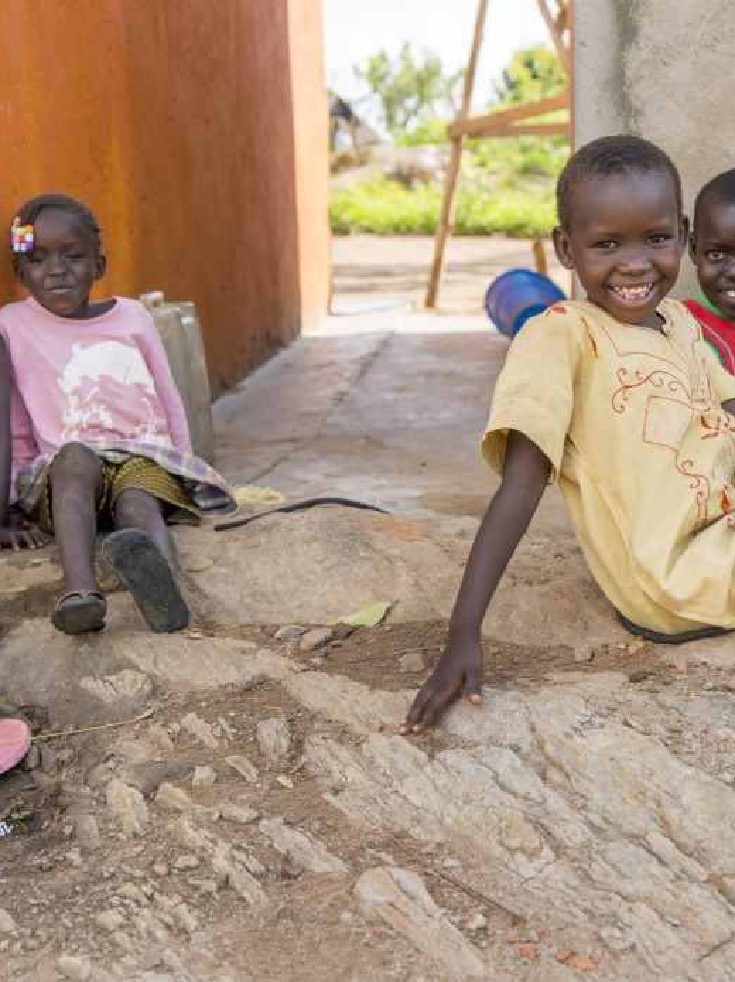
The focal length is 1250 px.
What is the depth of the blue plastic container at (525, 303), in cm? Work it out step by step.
Opposite edges: (493, 325), (553, 281)
Physical size ~ 30.9 cm
Size in pixels = sqrt((553 - 493)**2 + (325 - 281)**2) = 74 px
Depth = focal length * physical size / size in pixels = 1250 * 30.9 / 74 = 522.0 cm
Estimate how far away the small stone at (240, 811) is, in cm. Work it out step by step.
Opposite edges: (217, 807), (258, 817)
Physical size ~ 6.9 cm
Size in pixels = sqrt((258 - 217)**2 + (817 - 807)**2) = 42 px
Depth = focal length * physical size / size in pixels = 1250 * 6.9 / 42 = 205.4 cm
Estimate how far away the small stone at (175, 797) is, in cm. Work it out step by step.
Opposite edges: (157, 790), (197, 807)
Physical size ~ 7.5 cm
Size in pixels = sqrt((197 - 157)**2 + (807 - 790)**2) = 43 px
Depth = focal length * physical size / size in pixels = 1250 * 7.5 / 43 = 218.0 cm
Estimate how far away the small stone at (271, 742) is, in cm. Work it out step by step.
Opposite edges: (273, 717), (273, 762)
Physical size ~ 8.1 cm
Size in pixels = 762 - 717 = 45 px
Depth = focal length * physical size / size in pixels = 1250 * 8.1 / 45 = 225.0 cm
